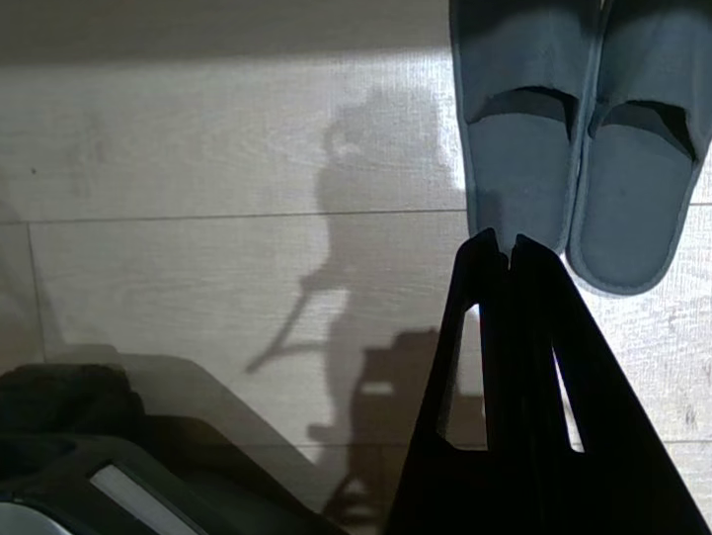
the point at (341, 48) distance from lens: 496 millimetres
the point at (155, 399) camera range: 574 millimetres
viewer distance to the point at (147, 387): 574 millimetres
